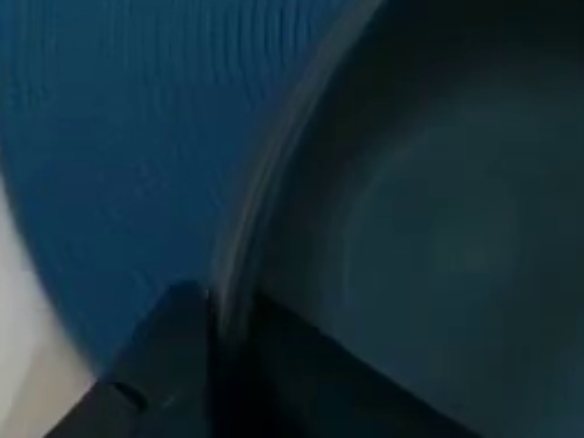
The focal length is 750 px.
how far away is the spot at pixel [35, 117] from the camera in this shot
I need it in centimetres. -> ~23.2 cm
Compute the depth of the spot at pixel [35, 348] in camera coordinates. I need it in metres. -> ~0.219 m
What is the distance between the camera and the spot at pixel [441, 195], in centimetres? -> ~14.0 cm
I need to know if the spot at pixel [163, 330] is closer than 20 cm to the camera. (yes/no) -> Yes
